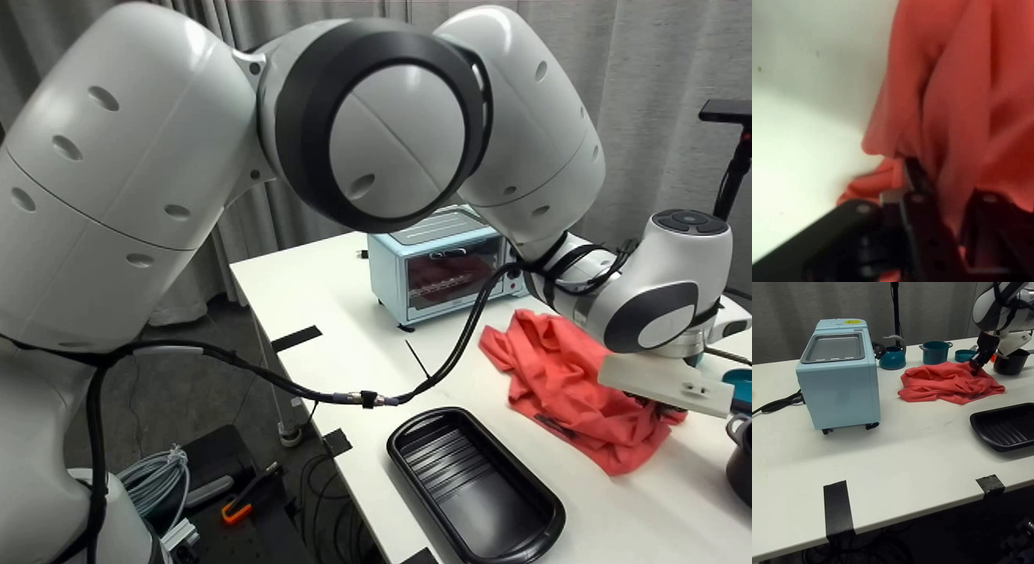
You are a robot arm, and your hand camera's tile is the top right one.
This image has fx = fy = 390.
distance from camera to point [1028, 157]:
17.0 centimetres
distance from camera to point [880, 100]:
16.3 centimetres
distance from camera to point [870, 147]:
17.7 centimetres
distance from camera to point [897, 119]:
15.7 centimetres
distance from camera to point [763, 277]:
9.0 centimetres
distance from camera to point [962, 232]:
14.1 centimetres
